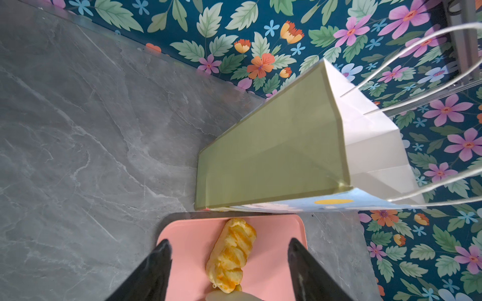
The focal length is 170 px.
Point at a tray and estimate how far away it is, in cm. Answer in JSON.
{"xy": [193, 235], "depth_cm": 30.0}
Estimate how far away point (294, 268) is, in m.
0.086
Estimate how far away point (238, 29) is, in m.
0.364
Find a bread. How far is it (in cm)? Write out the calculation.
Location: (233, 247)
Opposite edges: (213, 247), (246, 260)
Apparent size = √((246 − 213)² + (260 − 247)²) = 35 px
Real size ≈ 6.2 cm
Depth = focal length × real size ÷ apparent size = 170 × 6.2 ÷ 35 = 30.1 cm
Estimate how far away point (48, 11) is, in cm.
28.4
